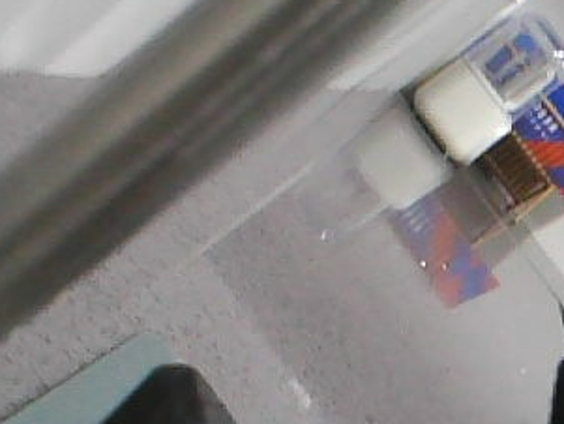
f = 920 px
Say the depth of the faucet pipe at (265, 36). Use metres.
0.138 metres
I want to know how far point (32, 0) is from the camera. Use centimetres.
45.3 centimetres
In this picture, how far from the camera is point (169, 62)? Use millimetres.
141 millimetres
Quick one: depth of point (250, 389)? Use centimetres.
51.6 centimetres
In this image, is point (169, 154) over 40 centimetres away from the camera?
no
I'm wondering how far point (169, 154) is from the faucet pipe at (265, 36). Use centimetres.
2.5 centimetres
